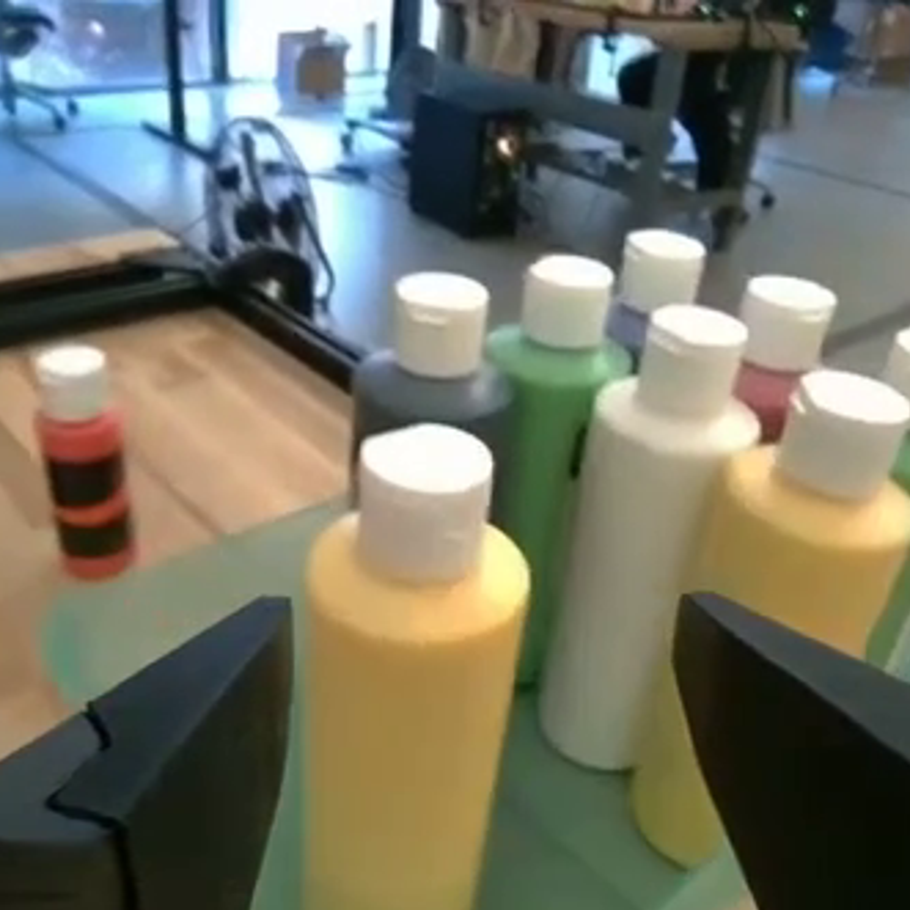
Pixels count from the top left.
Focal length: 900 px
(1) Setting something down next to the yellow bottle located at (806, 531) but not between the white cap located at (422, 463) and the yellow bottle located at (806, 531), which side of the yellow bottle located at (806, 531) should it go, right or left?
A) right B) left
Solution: A) right
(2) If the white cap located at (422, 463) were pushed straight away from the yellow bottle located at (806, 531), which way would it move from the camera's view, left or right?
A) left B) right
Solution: A) left
